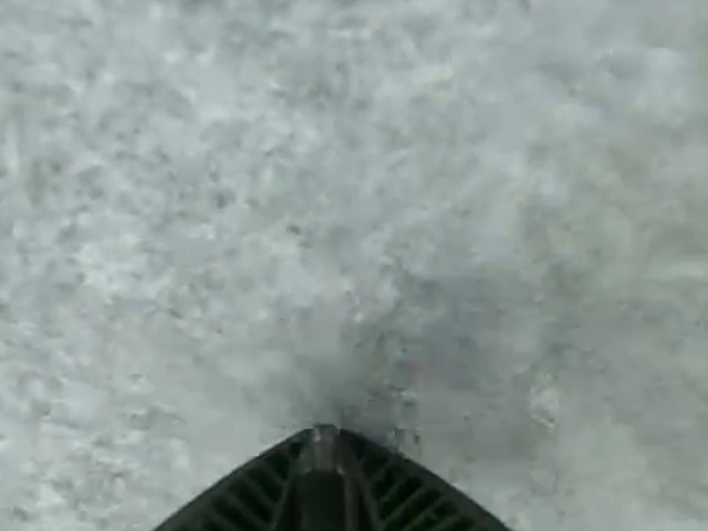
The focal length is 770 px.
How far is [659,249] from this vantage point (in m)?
0.11

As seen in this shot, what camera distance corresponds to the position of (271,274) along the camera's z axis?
0.11 m

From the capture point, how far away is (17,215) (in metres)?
0.10

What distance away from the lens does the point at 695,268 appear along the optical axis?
0.11 meters

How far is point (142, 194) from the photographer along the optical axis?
104 millimetres

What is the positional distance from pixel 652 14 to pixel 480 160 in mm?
26

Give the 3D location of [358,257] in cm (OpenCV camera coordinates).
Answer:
(0.1, -0.1, 10.7)

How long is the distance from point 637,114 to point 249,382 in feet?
0.21

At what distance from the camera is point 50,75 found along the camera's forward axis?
9.7cm

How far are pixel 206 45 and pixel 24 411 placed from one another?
6.3 centimetres

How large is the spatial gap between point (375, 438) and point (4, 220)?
6.2 cm

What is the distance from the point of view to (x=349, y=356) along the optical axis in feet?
0.37

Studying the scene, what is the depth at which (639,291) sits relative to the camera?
0.356 ft

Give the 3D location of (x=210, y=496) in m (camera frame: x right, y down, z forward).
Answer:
(-0.019, 0.031, 0.102)

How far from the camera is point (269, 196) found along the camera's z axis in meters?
0.10

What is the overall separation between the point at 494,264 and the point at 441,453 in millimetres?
34

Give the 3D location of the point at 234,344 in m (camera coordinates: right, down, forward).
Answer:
(-0.018, 0.012, 0.113)

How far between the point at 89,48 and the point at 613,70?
6.3 centimetres
